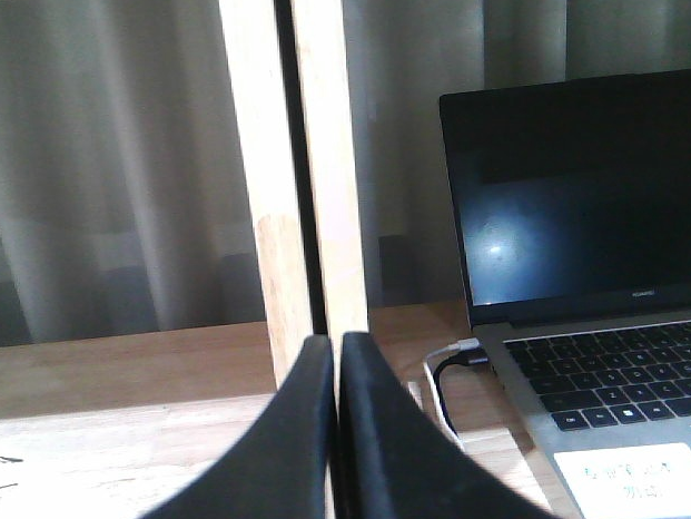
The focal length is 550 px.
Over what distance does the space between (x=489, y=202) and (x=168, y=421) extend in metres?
0.324

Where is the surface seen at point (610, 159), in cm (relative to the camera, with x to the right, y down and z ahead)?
(24.3, -9.2, 50.7)

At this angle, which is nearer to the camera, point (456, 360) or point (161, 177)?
point (456, 360)

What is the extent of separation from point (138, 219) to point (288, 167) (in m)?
0.430

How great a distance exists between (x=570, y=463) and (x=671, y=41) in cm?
46.7

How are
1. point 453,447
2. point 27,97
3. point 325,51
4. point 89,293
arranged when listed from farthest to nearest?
point 89,293 → point 27,97 → point 325,51 → point 453,447

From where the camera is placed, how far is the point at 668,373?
0.405 m

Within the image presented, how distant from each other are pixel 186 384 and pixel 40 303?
0.256m

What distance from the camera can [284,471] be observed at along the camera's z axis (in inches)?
2.57

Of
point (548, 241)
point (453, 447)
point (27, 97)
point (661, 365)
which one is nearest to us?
point (453, 447)

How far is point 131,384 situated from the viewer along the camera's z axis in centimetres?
47.9

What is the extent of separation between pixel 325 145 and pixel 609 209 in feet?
1.250

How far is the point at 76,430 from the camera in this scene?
424mm

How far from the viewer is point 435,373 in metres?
0.429

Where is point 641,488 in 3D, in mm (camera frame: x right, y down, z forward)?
(164, 127, 314)

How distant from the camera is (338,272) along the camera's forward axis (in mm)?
231

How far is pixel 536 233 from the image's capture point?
49.6 cm

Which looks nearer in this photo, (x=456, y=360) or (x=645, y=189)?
(x=456, y=360)

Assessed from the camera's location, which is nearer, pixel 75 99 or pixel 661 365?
pixel 661 365

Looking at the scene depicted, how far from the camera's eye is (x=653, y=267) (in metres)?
0.500

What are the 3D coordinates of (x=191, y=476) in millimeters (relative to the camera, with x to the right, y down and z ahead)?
(-100, 141, 365)

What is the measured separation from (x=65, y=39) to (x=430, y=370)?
472 mm

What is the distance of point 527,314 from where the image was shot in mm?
490
